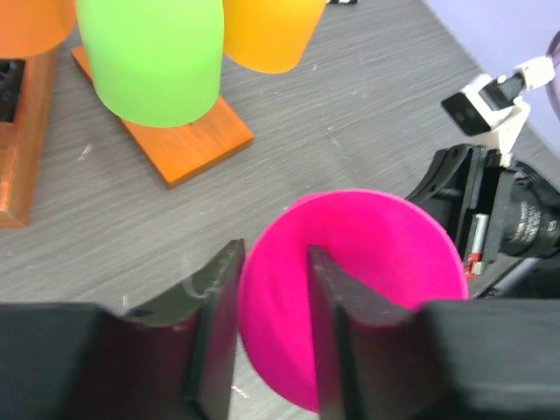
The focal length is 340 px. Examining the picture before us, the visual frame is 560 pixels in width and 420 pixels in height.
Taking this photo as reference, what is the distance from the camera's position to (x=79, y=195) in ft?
1.179

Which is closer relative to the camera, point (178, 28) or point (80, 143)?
point (178, 28)

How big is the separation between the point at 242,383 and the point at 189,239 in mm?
156

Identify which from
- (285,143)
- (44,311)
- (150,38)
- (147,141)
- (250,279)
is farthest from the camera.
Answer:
(285,143)

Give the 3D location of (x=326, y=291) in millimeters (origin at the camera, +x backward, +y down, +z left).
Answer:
(-94, 22, -13)

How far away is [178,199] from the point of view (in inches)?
15.17

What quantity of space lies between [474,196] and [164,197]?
0.994ft

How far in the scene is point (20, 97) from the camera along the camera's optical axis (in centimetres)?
33.4

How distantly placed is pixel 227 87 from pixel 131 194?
7.83 inches

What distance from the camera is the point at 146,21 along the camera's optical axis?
0.525ft

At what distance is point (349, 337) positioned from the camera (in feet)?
0.217

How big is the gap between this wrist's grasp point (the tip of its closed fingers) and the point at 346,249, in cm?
3.1

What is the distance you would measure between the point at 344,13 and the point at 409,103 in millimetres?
203

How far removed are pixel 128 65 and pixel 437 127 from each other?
19.28 inches

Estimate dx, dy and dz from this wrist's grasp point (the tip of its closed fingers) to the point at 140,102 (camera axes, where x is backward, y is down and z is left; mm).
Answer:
(-50, -80, 80)

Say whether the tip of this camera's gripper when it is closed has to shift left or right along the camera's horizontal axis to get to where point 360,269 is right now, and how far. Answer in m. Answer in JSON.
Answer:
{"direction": "right", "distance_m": 0.038}

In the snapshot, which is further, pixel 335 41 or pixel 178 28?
pixel 335 41

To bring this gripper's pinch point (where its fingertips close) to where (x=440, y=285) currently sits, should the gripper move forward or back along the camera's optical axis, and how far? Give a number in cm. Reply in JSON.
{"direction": "back", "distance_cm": 1.9}

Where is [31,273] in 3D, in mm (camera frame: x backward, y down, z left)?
(-320, 59, 236)

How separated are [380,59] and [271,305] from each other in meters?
0.544

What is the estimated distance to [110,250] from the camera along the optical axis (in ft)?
1.135

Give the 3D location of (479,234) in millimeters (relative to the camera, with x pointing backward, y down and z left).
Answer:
(-245, 17, -143)

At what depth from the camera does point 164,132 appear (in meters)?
0.389

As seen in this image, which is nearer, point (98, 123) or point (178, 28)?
point (178, 28)

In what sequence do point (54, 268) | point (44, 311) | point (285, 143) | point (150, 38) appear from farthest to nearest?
1. point (285, 143)
2. point (54, 268)
3. point (150, 38)
4. point (44, 311)

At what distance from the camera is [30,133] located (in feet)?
1.119

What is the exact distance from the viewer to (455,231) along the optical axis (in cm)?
25.5
